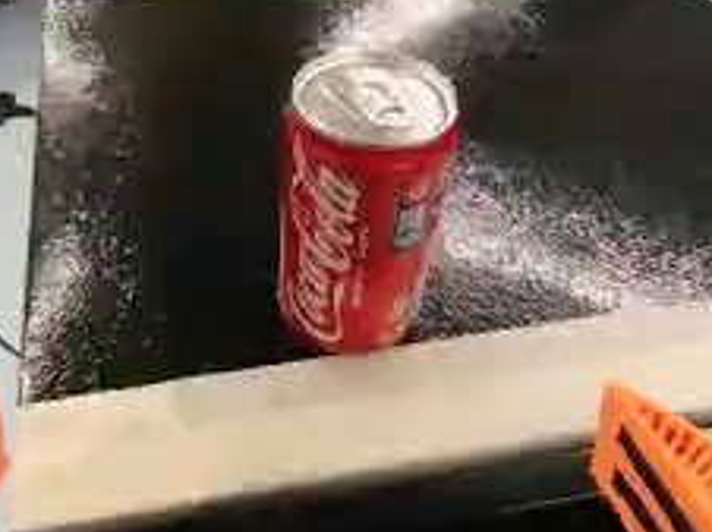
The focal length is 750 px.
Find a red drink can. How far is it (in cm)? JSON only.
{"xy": [370, 124], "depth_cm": 24.3}
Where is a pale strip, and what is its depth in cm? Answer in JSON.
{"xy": [111, 461], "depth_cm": 26.8}
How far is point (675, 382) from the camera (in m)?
0.297
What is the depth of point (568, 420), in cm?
28.3
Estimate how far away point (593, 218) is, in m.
0.374
